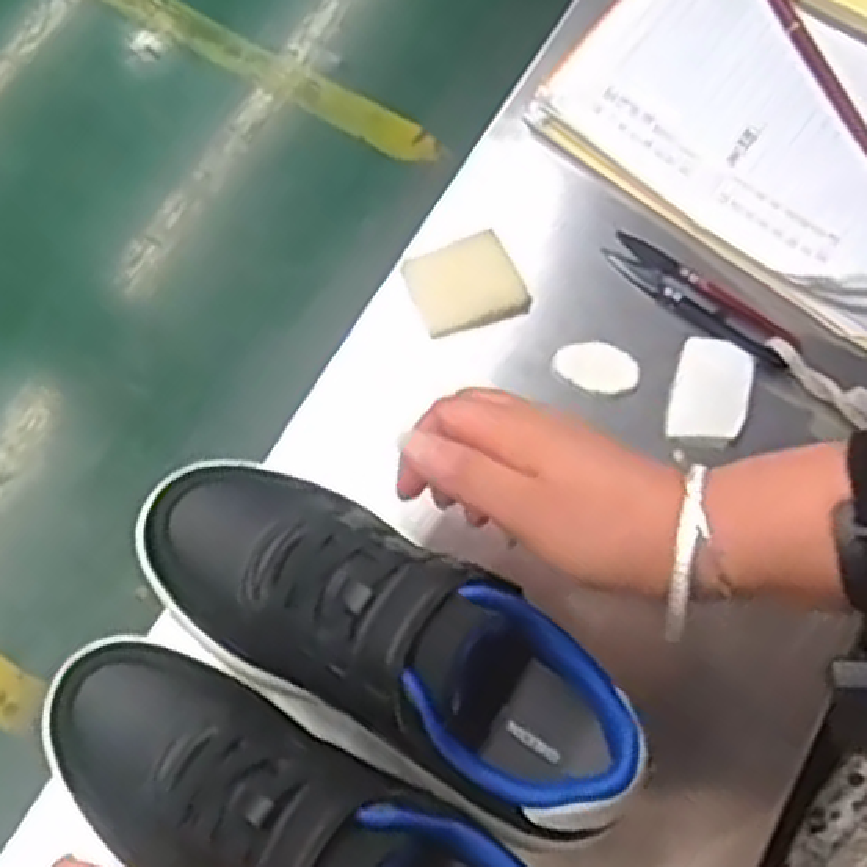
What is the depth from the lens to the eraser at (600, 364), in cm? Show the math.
Edges: (554, 354), (638, 381)
Actual span parallel to the image plane ≈ 4.3 cm
Span in the image = √((638 − 554)² + (381 − 354)²) = 88 px
Focal length ≈ 1190 px
Depth = focal length × actual span / span in the image = 1190 × 4.3 / 88 = 58.1 cm
